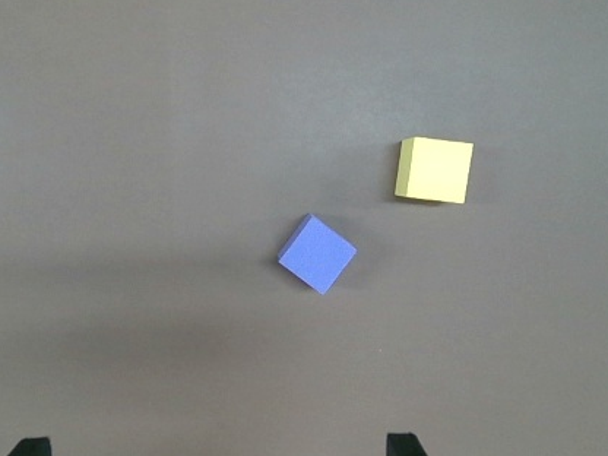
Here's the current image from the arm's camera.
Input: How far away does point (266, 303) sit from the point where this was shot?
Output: The distance from the camera to point (266, 303) is 25.9 in.
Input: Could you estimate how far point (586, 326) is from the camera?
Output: The distance from the camera to point (586, 326) is 26.7 in.
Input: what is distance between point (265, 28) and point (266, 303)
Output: Measured point to point, point (265, 28) and point (266, 303) are 12.2 in apart.
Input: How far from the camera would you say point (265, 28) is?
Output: Looking through the camera, point (265, 28) is about 24.6 in away.
